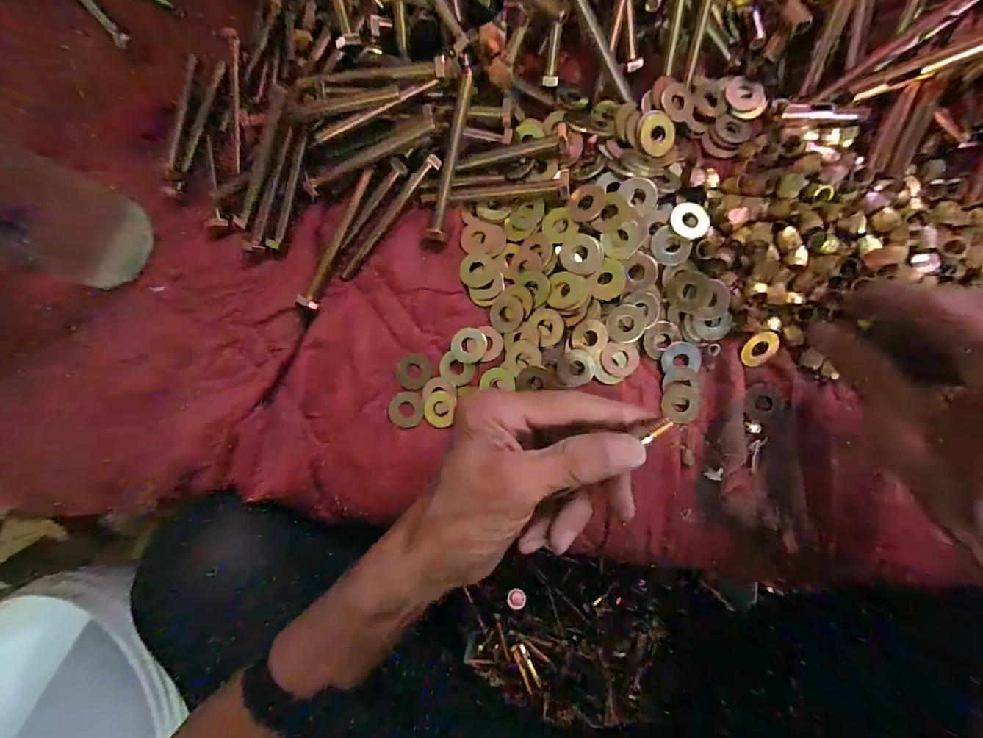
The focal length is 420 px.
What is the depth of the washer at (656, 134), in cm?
27.2
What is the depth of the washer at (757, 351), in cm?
26.2
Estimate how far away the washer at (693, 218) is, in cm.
25.9
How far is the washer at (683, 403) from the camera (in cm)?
26.8
